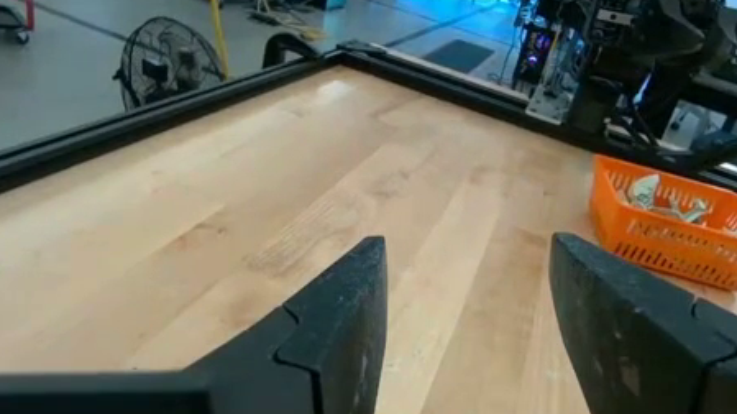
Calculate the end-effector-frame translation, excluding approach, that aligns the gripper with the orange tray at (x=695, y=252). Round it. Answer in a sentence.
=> Move 9 inches to the right and 7 inches down to align with the orange tray at (x=695, y=252).
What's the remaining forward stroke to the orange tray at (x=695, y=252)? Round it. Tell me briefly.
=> Roughly 12 inches ahead of the tips.
